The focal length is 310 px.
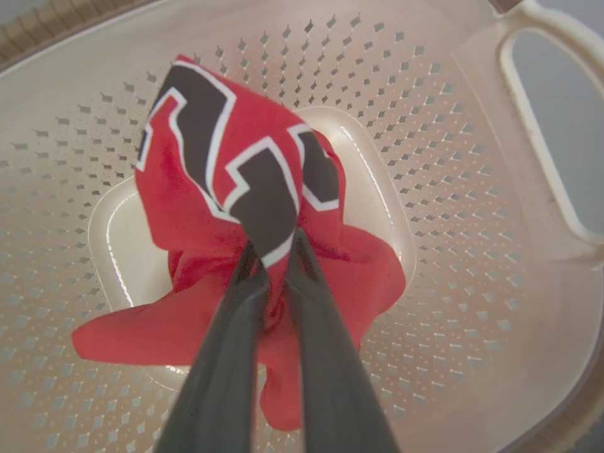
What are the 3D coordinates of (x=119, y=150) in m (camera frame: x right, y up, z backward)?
(-0.119, 0.050, -0.194)

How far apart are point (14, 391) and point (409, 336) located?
244mm

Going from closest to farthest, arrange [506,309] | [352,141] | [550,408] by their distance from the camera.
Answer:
[550,408] → [506,309] → [352,141]

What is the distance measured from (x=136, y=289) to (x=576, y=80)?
1.486 ft

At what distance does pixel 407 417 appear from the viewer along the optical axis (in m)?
0.178

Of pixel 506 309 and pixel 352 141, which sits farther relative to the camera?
pixel 352 141

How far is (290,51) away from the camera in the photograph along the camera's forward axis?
174 millimetres

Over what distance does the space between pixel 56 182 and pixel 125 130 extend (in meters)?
0.053

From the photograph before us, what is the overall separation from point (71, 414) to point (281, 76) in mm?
235

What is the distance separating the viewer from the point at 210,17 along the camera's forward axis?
0.438 feet

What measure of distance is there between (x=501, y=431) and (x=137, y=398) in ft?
0.714

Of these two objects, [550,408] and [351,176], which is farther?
[351,176]

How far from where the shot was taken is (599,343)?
147mm

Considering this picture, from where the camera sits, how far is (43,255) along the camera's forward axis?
0.181 m

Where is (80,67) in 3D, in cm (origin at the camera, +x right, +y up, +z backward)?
(-9.7, 7.0, -12.7)

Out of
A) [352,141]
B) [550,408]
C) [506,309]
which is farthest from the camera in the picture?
[352,141]

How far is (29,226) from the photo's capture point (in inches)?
6.76

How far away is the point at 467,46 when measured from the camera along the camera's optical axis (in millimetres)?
159

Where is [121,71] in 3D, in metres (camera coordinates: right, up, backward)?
(-0.086, 0.074, -0.140)

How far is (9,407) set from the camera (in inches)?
5.46

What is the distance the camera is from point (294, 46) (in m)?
0.171

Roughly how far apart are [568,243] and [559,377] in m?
0.065
